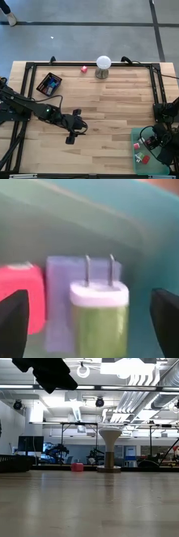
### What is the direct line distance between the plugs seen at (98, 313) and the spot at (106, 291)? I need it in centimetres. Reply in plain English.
As the crow flies, the plugs seen at (98, 313) to the spot at (106, 291) is 1.2 centimetres.

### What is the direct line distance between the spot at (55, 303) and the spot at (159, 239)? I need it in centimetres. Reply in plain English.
As the crow flies, the spot at (55, 303) to the spot at (159, 239) is 8.6 centimetres.

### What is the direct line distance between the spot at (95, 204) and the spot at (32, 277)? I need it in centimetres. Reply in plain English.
As the crow flies, the spot at (95, 204) to the spot at (32, 277) is 7.0 centimetres.

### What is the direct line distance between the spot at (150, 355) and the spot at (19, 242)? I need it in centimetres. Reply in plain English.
As the crow flies, the spot at (150, 355) to the spot at (19, 242) is 12.0 centimetres.

